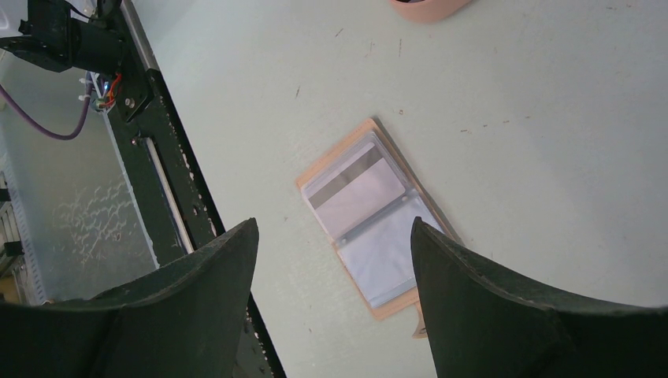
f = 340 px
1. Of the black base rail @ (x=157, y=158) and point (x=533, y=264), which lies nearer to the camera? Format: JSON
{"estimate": "point (x=533, y=264)"}
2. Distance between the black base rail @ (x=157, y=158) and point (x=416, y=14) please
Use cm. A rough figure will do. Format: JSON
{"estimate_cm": 38}
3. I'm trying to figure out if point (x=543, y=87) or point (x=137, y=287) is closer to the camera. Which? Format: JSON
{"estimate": "point (x=137, y=287)"}
